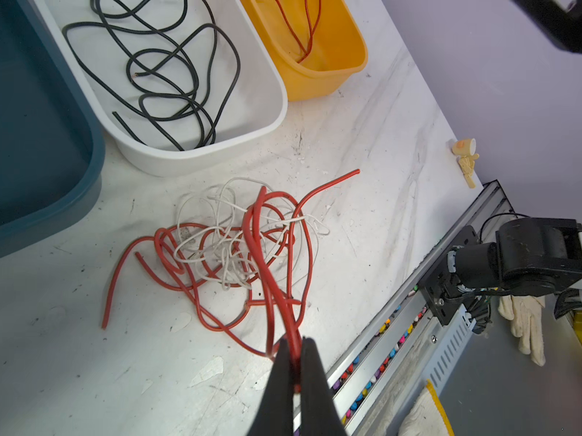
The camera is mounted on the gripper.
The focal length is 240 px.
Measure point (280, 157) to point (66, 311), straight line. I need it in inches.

9.3

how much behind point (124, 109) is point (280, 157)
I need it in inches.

2.8

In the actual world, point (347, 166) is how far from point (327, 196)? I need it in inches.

2.5

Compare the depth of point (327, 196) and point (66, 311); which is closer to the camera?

point (66, 311)

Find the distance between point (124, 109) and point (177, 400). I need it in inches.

9.6

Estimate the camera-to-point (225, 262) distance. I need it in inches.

9.4

